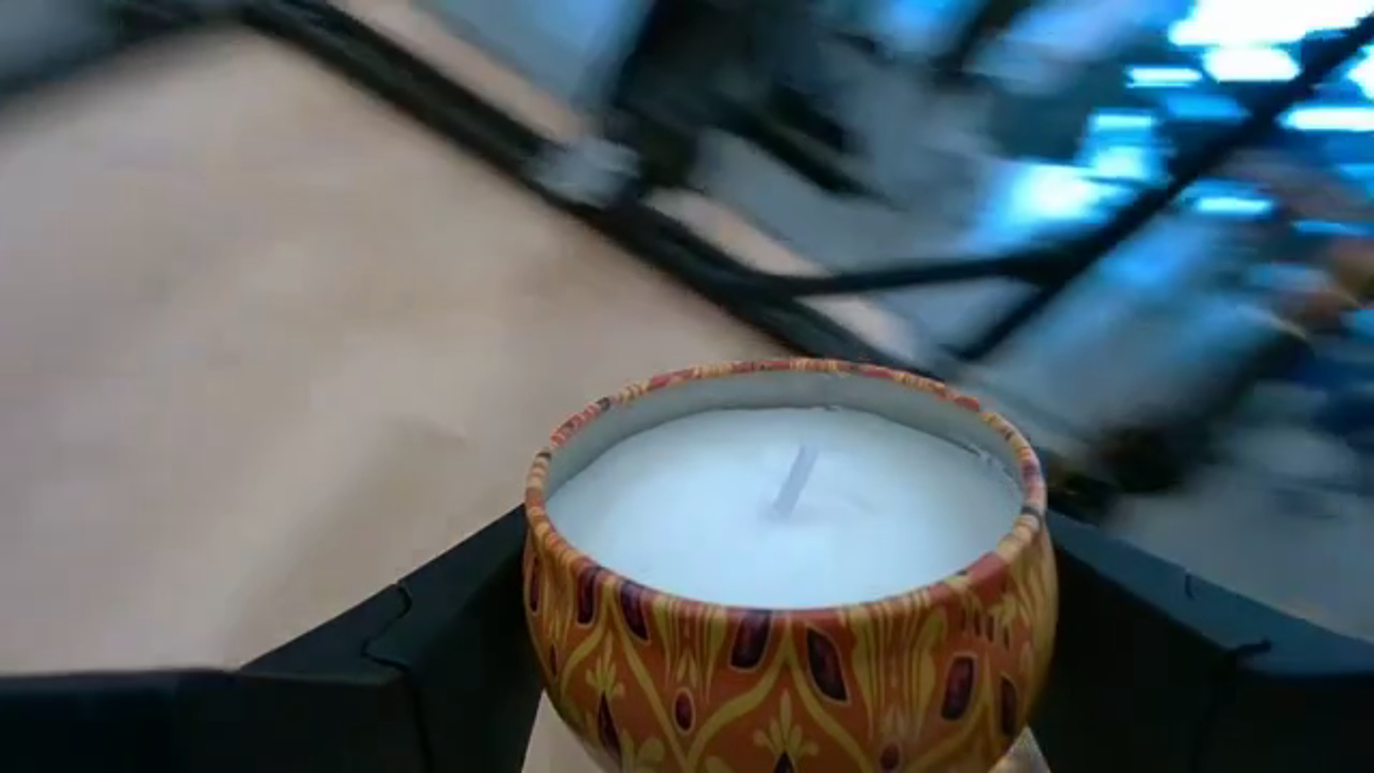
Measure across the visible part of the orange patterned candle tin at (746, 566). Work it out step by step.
True size ≈ 5.7 cm
Endpoints: (524, 566), (1053, 566)
Apparent size = 1053 - 524 = 529 px
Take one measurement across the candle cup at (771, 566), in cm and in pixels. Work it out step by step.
True size ≈ 5.7 cm
Endpoints: (524, 566), (1053, 566)
Apparent size = 1053 - 524 = 529 px
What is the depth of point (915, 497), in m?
0.085
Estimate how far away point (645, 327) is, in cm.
63.3
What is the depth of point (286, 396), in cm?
43.0
